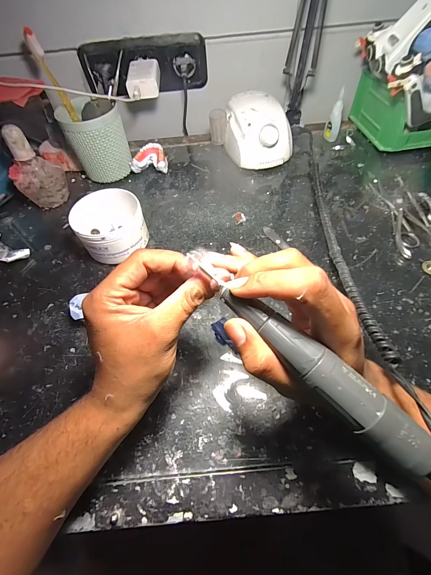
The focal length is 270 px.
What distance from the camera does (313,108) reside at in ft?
1.830

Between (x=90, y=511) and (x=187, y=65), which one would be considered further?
(x=187, y=65)

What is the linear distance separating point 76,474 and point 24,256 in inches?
12.66

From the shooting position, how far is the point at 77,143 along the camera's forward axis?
42.2 centimetres

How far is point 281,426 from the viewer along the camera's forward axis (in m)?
0.261

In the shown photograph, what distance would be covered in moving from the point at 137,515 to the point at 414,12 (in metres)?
0.695

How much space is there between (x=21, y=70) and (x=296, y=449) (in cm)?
72.1

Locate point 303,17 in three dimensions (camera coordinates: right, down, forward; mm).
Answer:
(134, -410, 409)

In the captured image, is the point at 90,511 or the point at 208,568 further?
the point at 208,568

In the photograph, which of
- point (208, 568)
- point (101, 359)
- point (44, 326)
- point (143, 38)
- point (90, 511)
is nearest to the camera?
point (101, 359)

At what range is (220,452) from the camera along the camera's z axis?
0.251m

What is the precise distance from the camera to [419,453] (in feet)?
0.449

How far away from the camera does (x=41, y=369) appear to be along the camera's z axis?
11.88 inches

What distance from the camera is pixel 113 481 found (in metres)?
0.244

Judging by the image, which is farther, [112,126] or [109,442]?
[112,126]

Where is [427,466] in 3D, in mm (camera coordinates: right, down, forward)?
(106, 90, 135)

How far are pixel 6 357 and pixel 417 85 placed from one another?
0.649 metres

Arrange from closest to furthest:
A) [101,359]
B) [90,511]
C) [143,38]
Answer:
[101,359] < [90,511] < [143,38]

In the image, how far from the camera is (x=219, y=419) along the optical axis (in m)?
0.266

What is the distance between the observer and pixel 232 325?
17.0cm

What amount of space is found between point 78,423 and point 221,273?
0.149 meters

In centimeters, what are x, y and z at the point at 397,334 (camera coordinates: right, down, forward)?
(20.6, 5.4, 30.6)

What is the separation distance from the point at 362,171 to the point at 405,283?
24.1cm
